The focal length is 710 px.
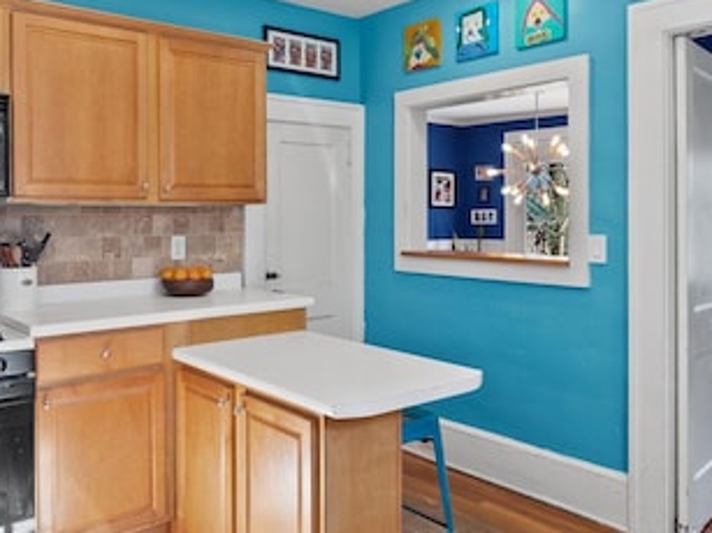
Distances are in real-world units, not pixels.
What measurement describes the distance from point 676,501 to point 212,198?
7.76 ft

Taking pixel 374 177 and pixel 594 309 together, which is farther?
pixel 374 177

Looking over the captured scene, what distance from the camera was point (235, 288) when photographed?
12.4 ft

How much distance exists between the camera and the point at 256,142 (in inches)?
136

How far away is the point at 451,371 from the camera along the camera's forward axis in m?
2.26

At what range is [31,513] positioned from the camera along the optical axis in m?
2.45

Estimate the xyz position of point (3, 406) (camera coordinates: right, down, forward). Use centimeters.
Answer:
(-120, 47, 236)

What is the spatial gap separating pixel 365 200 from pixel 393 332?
824mm

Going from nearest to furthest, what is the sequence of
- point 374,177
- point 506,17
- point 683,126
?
point 683,126 → point 506,17 → point 374,177

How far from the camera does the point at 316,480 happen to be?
210 cm

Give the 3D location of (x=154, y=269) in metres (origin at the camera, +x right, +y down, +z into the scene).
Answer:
(-1.01, 0.01, 3.46)

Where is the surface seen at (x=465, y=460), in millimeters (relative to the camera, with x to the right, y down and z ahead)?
(557, 1002, 3855)

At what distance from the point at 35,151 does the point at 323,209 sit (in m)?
1.87

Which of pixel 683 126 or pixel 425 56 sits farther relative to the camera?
pixel 425 56

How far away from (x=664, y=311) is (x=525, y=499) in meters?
1.15

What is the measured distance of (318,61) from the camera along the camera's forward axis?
4123 millimetres

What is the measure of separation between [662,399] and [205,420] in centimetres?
185

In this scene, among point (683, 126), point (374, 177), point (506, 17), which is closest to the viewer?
point (683, 126)

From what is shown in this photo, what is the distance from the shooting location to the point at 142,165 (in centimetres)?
304

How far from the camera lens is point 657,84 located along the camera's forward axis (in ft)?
9.71

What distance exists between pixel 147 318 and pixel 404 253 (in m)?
1.81

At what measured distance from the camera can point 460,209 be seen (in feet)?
25.5
